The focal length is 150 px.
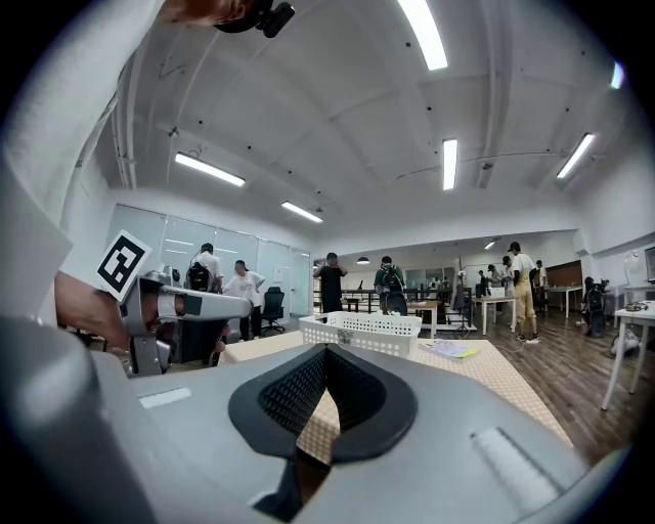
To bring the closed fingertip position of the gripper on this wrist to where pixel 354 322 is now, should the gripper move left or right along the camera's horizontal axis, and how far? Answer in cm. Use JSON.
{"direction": "right", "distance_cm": 11.5}

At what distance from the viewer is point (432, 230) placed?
3139 mm

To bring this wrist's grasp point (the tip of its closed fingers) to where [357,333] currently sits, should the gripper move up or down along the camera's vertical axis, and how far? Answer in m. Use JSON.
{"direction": "down", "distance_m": 0.110}

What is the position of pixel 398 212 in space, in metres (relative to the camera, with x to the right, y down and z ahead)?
(1.833, -1.321, 3.673)

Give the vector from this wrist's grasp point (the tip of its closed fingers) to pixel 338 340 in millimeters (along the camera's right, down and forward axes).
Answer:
(34, 140, 258)

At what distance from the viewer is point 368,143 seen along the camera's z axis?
236.9 cm

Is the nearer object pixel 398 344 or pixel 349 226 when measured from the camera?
pixel 398 344

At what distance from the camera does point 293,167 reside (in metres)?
2.99

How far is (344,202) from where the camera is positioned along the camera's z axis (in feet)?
14.35

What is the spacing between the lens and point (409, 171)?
2.91m

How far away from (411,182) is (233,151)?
12.778ft

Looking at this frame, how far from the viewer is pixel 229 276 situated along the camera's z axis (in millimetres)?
3049

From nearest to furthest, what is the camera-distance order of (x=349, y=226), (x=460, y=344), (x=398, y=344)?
(x=398, y=344) → (x=460, y=344) → (x=349, y=226)

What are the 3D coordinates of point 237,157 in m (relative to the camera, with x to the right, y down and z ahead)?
(-1.745, -2.082, 2.423)

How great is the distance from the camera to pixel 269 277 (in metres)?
3.86

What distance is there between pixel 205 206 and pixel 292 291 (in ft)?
10.29

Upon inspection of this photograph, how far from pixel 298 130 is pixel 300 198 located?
1929 millimetres

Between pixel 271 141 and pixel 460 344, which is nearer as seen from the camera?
pixel 460 344

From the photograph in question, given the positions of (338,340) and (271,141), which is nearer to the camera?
(338,340)

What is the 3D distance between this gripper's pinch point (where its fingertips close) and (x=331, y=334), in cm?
30.3

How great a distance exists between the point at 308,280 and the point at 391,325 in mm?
4600

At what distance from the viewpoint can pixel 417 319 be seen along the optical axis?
45.8 centimetres

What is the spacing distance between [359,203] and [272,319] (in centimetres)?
393.1

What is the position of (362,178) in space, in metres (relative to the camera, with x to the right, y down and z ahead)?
(0.836, -2.010, 3.339)

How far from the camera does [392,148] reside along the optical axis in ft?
7.90

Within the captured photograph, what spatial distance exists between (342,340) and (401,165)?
12.019ft

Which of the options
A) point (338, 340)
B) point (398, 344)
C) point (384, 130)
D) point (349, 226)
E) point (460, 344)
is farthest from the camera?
point (349, 226)
